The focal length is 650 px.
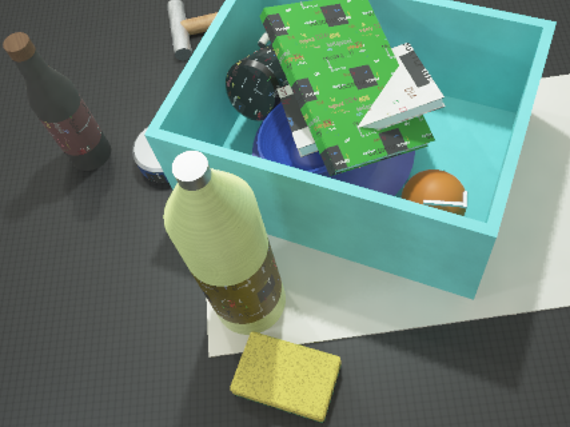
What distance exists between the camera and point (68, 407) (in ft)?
2.57

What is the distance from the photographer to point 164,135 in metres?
0.74

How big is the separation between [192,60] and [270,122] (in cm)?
12.1

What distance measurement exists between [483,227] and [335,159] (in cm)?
17.3

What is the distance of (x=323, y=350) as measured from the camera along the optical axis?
77.7cm

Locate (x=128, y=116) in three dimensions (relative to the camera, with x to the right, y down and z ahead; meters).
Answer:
(-0.233, -0.145, 0.982)

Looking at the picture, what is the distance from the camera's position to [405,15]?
0.82m

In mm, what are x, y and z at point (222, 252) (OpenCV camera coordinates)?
(-56, 35, 595)

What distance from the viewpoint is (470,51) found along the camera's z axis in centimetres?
83.1

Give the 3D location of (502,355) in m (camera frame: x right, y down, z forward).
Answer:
(0.251, 0.164, 0.749)

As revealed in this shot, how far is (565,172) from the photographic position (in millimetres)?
848

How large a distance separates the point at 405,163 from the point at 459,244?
214 millimetres

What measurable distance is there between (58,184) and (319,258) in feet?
1.29

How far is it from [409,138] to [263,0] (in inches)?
12.37

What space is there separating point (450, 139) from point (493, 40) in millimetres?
148

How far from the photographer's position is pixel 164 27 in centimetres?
106.3

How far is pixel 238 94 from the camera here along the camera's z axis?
0.85 meters

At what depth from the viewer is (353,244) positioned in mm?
780
